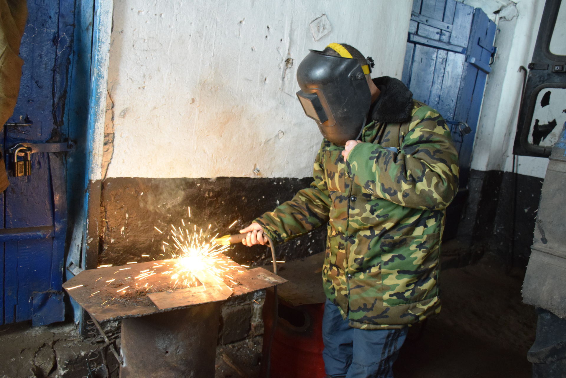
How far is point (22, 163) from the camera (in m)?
2.137
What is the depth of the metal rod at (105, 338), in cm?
185.9
